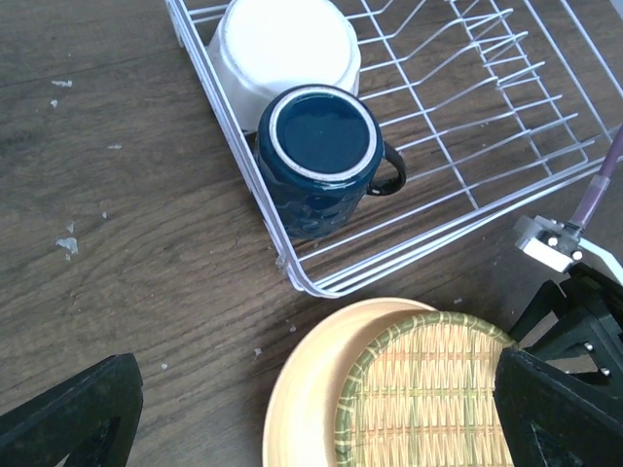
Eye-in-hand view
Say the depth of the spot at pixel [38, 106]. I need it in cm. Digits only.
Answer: 30.5
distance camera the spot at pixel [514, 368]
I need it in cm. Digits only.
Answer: 8.5
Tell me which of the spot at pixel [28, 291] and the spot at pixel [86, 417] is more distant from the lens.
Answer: spot at pixel [28, 291]
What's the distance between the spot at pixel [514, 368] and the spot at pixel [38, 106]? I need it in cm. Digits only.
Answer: 37.3
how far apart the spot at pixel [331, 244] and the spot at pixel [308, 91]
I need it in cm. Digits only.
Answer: 13.6
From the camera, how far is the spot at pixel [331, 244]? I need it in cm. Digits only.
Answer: 33.7
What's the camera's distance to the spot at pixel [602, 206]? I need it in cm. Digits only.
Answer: 43.5
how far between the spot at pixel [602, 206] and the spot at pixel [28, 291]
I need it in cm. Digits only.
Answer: 56.5
